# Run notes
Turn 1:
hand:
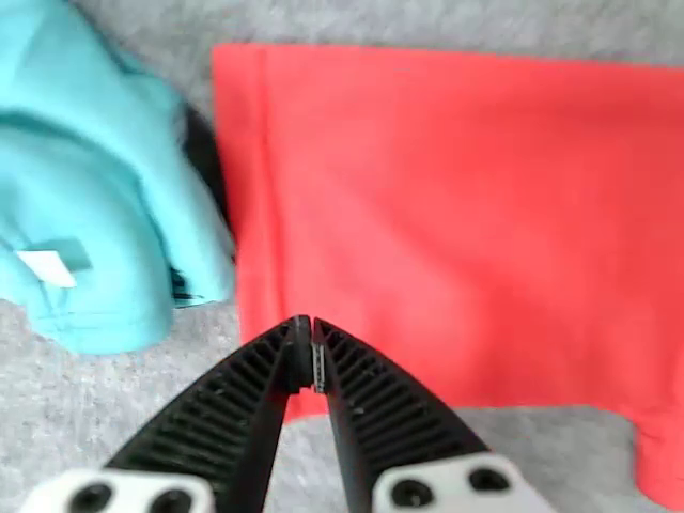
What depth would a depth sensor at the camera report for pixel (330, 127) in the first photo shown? 8.1 inches
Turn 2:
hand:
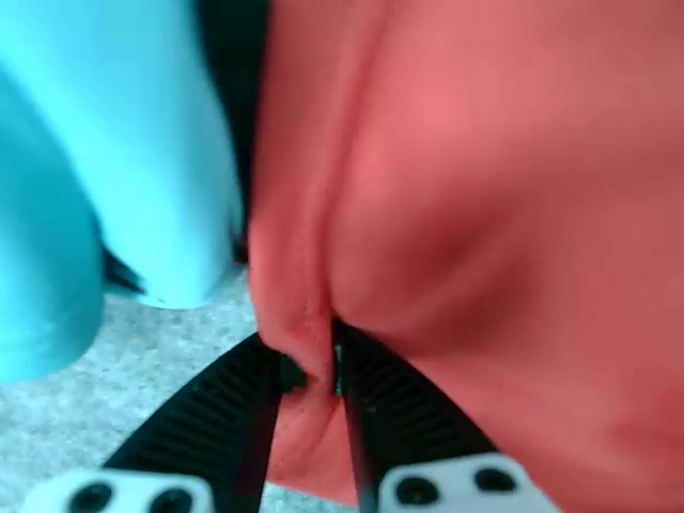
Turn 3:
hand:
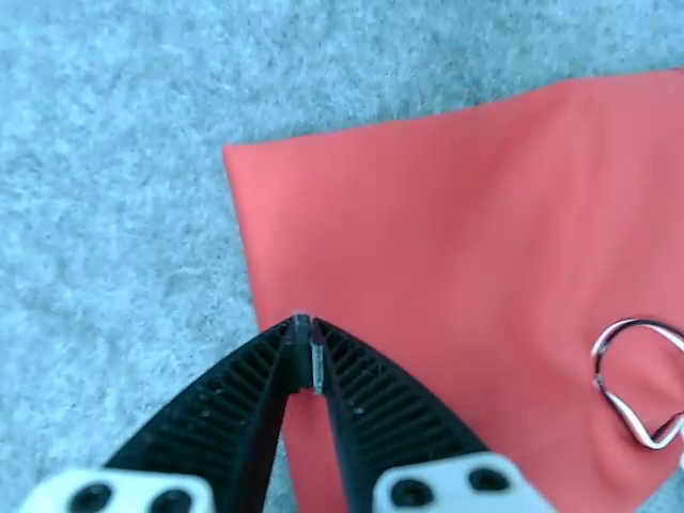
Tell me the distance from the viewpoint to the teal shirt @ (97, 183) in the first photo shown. 6.8 inches
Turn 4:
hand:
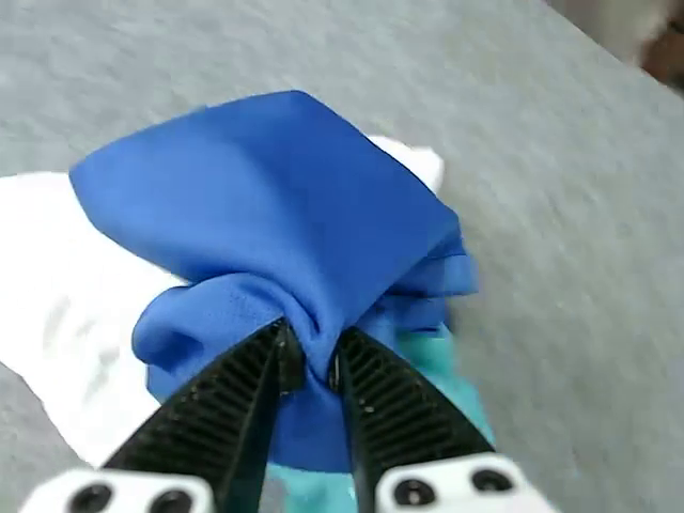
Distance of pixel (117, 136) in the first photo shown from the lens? 6.8 inches
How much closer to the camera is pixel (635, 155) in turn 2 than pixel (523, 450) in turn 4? 7.5 inches
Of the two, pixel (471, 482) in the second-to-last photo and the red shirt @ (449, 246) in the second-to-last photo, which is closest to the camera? Pixel (471, 482) in the second-to-last photo
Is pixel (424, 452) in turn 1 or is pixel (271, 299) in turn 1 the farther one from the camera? Pixel (271, 299) in turn 1
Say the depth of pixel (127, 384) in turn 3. 5.8 inches
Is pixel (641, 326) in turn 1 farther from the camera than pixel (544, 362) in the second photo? Yes
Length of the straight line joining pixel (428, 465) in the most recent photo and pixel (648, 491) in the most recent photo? 11.2 inches
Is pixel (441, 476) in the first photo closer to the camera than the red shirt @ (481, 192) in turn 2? Yes
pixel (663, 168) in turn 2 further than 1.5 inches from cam Yes
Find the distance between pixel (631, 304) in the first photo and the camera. 8.9 inches
